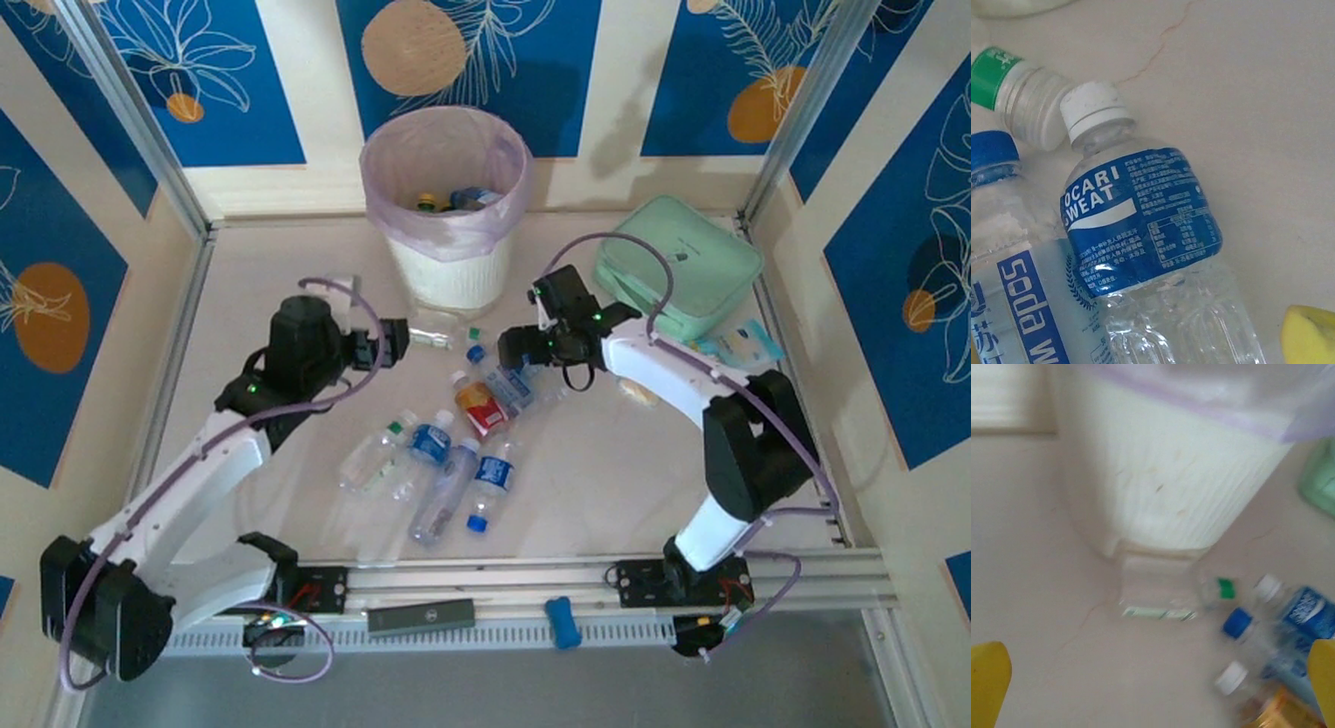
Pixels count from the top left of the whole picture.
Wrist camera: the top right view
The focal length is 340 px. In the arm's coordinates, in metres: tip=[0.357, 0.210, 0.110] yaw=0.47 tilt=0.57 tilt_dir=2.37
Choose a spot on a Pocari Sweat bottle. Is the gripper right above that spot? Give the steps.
Pocari Sweat bottle: pixel (1138, 225)
Going straight down, the gripper lands at: (1136, 294)
Error right in the image ≈ 0.002 m
Error up in the image ≈ 0.025 m
Image right, in the arm's axes = (cos(yaw), sin(yaw)) = (cos(0.47), sin(0.47)) = (0.892, 0.453)
Image up, in the arm's axes = (-sin(yaw), cos(yaw)) = (-0.453, 0.892)
Move = error right · image right + error up · image up = 0.002 · (0.892, 0.453) + 0.025 · (-0.453, 0.892) = (-0.010, 0.023) m
New position = tip + move = (0.357, 0.210) + (-0.010, 0.023) = (0.347, 0.233) m
Distance to move = √((-0.010)² + 0.023²) = 0.025 m
Lined up (within 0.02 m)? 0.025 ≥ 0.02, so no
